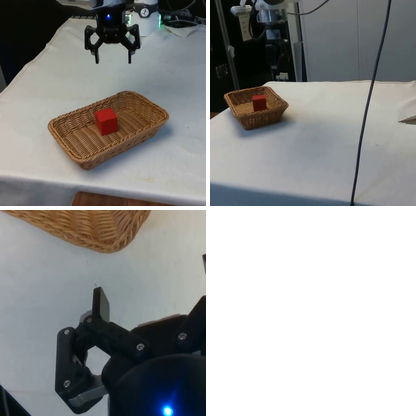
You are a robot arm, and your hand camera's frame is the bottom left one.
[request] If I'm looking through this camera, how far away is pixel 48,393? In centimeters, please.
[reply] 66.9cm
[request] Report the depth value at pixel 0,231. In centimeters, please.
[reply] 40.9cm
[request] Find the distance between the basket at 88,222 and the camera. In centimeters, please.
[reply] 35.3cm
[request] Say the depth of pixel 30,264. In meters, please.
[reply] 0.441m
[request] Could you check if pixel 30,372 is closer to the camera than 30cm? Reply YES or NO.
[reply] NO
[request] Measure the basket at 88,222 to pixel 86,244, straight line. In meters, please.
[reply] 0.029m
